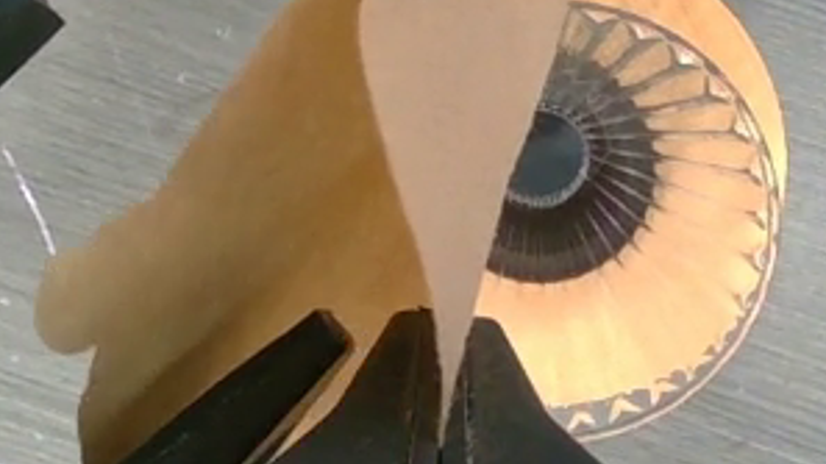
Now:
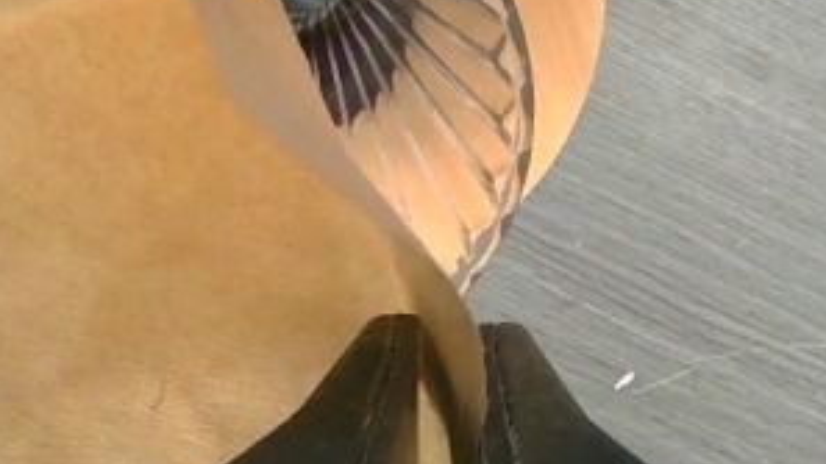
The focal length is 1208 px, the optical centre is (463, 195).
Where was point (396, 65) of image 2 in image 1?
[645, 209]
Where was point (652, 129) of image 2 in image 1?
[787, 283]
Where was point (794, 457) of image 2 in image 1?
out of view
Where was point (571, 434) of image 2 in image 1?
on the gripper
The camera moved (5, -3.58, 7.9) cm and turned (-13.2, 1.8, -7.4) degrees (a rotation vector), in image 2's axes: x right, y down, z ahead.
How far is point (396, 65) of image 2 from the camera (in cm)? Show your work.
In image 1: (645, 209)
Lens distortion: small
With the camera's turn undone = (645, 209) rotated by (13.2, -1.8, 7.4) degrees = (625, -51)
Parallax in x = 625 − 396 = 229 px
Pixels from centre = 625 − 463 = 162 px
Depth = (focal length × move right − pixels from centre × move ahead) ÷ parallax = (1208 × 5 − 162 × 7.9) ÷ 229 = (6040 − 1279.8) ÷ 229 = 4760.2 ÷ 229 = 20.8 cm
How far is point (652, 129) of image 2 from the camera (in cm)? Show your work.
In image 1: (787, 283)
Lens distortion: small
With the camera's turn undone = (787, 283) rotated by (13.2, -1.8, 7.4) degrees = (752, 43)
Parallax in x = 752 − 652 = 100 px
Pixels from centre = 752 − 463 = 289 px
Depth = (focal length × move right − pixels from centre × move ahead) ÷ parallax = (1208 × 5 − 289 × 7.9) ÷ 100 = (6040 − 2283.1) ÷ 100 = 3756.9 ÷ 100 = 37.6 cm
